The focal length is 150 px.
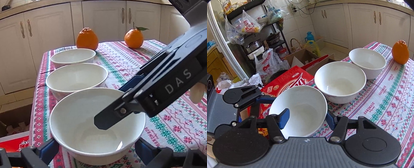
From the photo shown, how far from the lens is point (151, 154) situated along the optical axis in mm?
102

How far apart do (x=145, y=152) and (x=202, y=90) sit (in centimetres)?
8.8

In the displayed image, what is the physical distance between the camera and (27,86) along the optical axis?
120.2cm

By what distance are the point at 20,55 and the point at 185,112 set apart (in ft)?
3.96

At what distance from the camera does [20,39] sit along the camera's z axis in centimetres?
99.1

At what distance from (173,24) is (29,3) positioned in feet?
3.89

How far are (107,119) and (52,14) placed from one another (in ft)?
3.65

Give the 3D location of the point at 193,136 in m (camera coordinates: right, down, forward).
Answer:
(0.144, 0.077, 0.187)

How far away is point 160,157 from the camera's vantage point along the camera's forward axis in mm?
77

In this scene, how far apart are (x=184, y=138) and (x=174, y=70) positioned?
154 millimetres

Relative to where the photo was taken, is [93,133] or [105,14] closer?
[93,133]

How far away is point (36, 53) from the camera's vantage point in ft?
3.60

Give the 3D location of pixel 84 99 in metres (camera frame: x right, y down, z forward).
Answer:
(-0.026, 0.020, 0.193)

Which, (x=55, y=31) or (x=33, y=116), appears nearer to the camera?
(x=33, y=116)

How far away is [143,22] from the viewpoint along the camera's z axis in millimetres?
1245

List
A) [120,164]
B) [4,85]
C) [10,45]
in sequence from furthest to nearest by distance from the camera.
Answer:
[4,85] → [10,45] → [120,164]

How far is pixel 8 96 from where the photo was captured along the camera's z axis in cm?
116.9

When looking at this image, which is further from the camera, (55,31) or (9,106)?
(9,106)

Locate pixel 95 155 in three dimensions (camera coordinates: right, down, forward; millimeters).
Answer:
(-6, 57, 106)

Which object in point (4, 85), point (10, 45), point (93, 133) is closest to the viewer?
point (93, 133)

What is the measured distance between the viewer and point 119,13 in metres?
1.14

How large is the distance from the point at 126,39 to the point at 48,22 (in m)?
0.75

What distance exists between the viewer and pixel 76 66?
0.978ft
